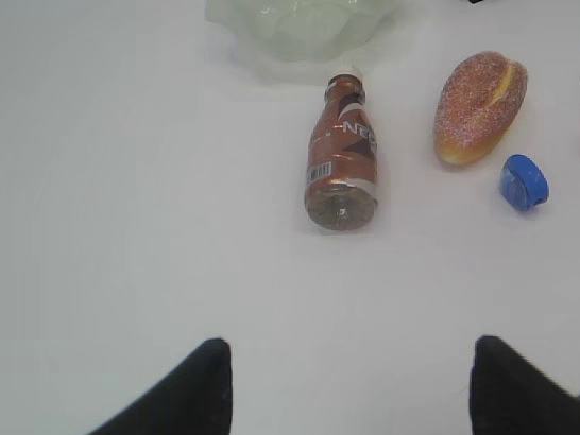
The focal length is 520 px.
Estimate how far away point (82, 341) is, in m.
0.40
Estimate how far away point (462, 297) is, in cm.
37.9
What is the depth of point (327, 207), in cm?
40.0
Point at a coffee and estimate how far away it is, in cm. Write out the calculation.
Pixel: (342, 170)
Edges: (308, 152), (376, 152)
Span in pixels = 376 - 308 = 68 px
Real span ≈ 5.4 cm
Depth = focal length × real span / span in pixels = 520 × 5.4 / 68 = 41.3 cm
